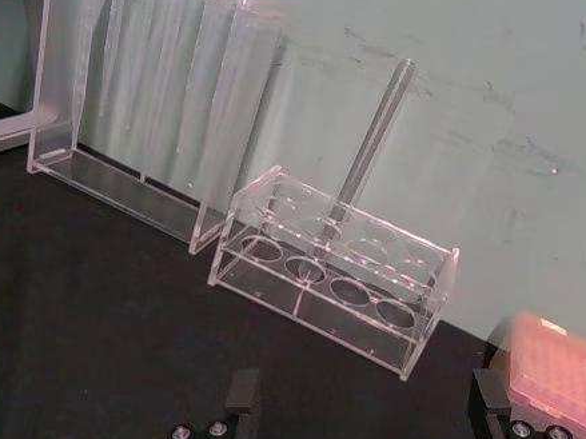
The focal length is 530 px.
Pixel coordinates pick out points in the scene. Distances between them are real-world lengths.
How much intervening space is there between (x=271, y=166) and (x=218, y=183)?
0.166ft

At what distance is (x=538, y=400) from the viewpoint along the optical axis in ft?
1.003

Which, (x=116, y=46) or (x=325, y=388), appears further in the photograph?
(x=116, y=46)

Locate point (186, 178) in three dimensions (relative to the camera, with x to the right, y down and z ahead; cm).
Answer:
(-9.1, -3.6, 46.6)

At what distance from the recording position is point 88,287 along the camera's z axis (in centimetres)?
34.0

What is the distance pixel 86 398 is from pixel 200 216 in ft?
0.505

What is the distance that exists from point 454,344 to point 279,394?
159 mm

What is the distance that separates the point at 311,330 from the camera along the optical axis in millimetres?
363

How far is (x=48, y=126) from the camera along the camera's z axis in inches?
16.69

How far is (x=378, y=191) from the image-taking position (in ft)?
1.335

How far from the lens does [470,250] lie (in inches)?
15.59

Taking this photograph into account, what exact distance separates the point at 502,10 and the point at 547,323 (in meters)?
0.223

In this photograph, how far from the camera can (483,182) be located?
0.374 meters

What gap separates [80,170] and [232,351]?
0.210 metres

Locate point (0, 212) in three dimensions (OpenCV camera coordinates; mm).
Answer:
(-198, -4, 375)

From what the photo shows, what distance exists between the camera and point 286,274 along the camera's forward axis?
1.289 ft

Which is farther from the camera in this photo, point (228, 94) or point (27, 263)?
point (228, 94)

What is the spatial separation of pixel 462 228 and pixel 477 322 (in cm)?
8.2

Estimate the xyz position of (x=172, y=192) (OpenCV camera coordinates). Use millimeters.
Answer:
(-103, -23, 465)

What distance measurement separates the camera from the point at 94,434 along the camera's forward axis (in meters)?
0.259

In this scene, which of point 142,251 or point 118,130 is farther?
point 118,130
